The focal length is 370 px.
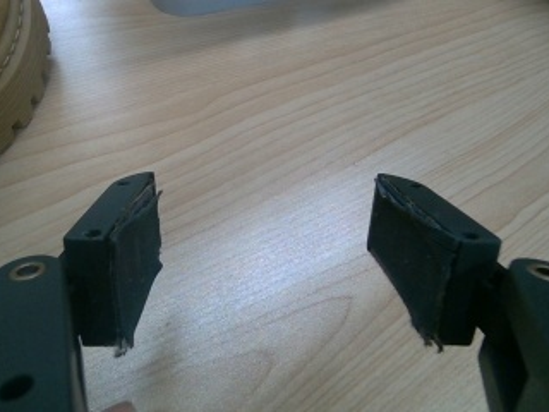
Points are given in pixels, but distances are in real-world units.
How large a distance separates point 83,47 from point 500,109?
0.260 m

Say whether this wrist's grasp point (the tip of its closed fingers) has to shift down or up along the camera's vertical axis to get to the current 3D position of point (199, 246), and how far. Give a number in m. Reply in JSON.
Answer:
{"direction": "down", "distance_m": 0.021}

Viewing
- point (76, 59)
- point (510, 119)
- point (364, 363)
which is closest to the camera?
point (364, 363)

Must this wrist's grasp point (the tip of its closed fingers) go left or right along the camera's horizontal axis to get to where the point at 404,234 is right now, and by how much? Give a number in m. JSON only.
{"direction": "right", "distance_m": 0.036}

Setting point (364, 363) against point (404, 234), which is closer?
point (404, 234)

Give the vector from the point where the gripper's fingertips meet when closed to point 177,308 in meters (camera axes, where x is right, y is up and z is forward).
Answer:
(-0.031, -0.042, 0.027)

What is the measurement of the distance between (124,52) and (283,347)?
0.191 meters

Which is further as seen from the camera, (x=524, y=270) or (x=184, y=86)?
(x=184, y=86)

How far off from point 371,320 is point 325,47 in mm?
186

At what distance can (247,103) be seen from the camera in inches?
8.20

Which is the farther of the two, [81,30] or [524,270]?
[81,30]

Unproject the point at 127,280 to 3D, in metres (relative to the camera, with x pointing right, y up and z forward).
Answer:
(-0.032, -0.016, 0.079)

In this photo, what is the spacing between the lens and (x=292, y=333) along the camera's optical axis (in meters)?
0.138

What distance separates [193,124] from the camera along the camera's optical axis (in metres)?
0.192

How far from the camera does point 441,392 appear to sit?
0.135 metres

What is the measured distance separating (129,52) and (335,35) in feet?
0.464

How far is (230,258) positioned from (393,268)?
71mm

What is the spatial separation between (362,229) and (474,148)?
95mm

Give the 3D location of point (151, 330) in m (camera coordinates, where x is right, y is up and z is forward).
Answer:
(-0.044, -0.044, 0.129)

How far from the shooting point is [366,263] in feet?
0.528

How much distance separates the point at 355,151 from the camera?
20.0cm

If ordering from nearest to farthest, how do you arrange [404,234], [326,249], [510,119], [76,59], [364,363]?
[404,234]
[364,363]
[326,249]
[76,59]
[510,119]

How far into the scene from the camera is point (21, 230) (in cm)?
14.1

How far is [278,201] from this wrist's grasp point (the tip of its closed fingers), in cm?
6.5

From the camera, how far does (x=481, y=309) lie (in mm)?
79

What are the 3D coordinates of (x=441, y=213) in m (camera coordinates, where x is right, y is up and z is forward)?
(0.037, -0.002, 0.087)

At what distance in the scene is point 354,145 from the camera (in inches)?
7.98
